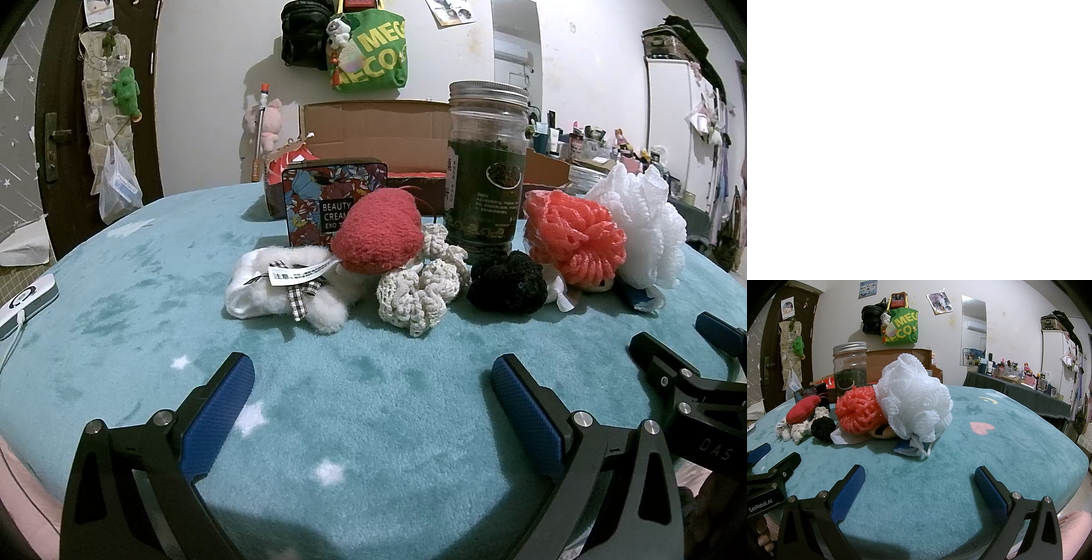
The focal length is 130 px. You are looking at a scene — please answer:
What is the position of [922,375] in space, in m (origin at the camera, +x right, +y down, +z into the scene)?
(0.002, -0.049, 0.114)

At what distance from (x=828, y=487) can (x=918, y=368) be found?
0.137 metres

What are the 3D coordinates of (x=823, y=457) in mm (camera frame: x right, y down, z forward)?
(-109, 32, 118)

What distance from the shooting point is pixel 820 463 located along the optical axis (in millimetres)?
109

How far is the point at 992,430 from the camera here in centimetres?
18.7

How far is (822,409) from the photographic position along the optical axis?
172 mm

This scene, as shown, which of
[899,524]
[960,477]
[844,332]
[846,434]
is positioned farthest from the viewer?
[844,332]

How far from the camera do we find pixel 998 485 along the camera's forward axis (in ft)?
0.242

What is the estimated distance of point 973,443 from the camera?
15.6 cm

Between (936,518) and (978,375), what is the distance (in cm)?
118.7

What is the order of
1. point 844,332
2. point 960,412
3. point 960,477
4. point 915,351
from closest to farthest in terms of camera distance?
point 960,477
point 960,412
point 915,351
point 844,332

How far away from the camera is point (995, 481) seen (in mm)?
78

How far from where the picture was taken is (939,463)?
0.411 ft

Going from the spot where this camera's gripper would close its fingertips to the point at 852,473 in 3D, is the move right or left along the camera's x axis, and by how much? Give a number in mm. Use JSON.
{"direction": "left", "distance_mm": 52}

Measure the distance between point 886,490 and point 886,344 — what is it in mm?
1261

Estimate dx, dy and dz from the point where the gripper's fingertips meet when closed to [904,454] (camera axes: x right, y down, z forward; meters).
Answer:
(-0.017, -0.010, 0.005)

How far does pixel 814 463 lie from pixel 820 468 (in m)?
0.014

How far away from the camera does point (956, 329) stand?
1024 mm

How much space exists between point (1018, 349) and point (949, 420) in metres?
1.812

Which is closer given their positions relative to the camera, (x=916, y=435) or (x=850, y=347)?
(x=916, y=435)

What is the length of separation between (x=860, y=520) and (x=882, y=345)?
4.612 feet

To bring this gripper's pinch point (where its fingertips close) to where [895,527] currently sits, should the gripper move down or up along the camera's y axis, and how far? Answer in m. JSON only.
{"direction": "down", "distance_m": 0.027}

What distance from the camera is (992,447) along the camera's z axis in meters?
0.147

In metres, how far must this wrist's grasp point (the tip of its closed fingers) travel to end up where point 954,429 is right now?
0.085

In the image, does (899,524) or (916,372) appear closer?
(899,524)

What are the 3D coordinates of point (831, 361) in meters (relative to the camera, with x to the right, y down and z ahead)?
(-1.008, -0.772, 1.114)
